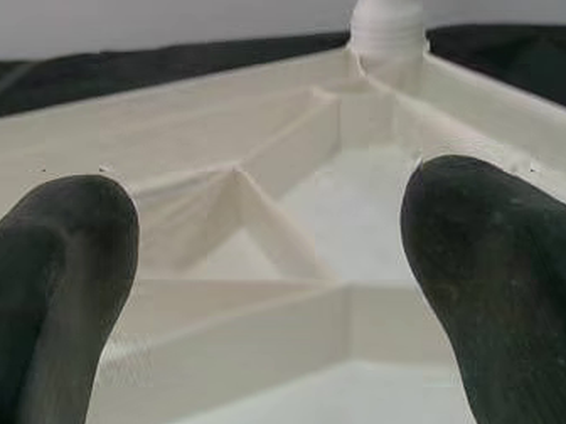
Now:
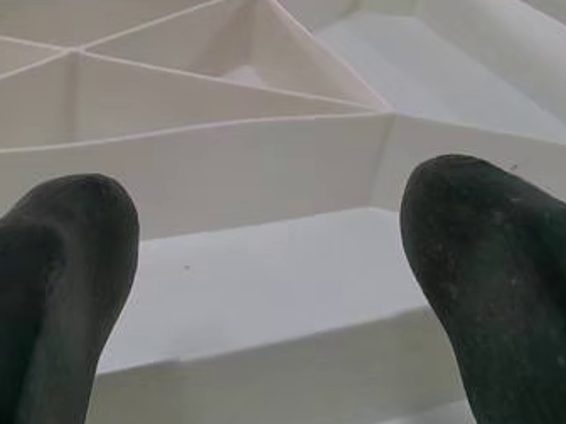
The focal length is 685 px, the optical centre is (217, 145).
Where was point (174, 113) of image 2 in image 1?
[170, 308]
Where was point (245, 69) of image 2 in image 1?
[237, 239]
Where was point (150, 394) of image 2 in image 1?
out of view
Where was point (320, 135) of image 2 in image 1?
[291, 311]
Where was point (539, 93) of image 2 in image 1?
hidden
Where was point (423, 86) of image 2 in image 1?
hidden
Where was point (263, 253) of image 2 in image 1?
out of view
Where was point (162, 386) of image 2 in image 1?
out of view
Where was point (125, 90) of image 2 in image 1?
hidden
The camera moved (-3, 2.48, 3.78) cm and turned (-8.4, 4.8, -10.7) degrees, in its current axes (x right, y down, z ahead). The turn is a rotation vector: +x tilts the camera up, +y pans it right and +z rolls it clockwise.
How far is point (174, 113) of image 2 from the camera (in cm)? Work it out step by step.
Same point in image 1: (170, 308)
Lens distortion: small
Corrected for the turn = (170, 308) rotated by (8.4, -4.8, 10.7) degrees = (94, 190)
Disparity in x = 94 − 174 = -80 px
Pixels from centre = 94 − 217 = -123 px
Depth = (focal length × move right − pixels from centre × move ahead) / disparity = (685 × (-3) − (-123) × 3.78) / (-80) = (-2055 − (-464.94)) / (-80) = -1590.06 / (-80) = 19.9 cm
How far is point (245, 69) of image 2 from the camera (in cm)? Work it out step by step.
Same point in image 1: (237, 239)
Lens distortion: small
Corrected for the turn = (237, 239) rotated by (8.4, -4.8, 10.7) degrees = (172, 135)
Disparity in x = 172 − 245 = -73 px
Pixels from centre = 172 − 217 = -45 px
Depth = (focal length × move right − pixels from centre × move ahead) / disparity = (685 × (-3) − (-45) × 3.78) / (-73) = (-2055 − (-170.1)) / (-73) = -1884.9 / (-73) = 25.8 cm
